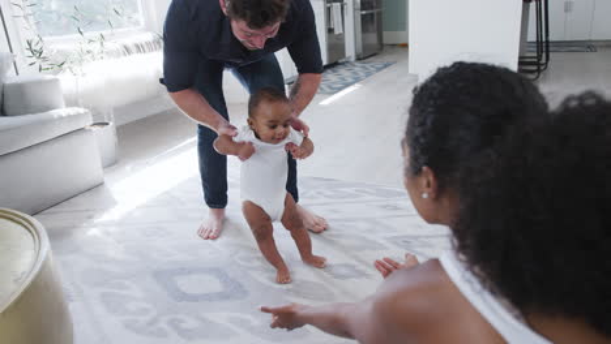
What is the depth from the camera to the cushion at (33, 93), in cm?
211.3
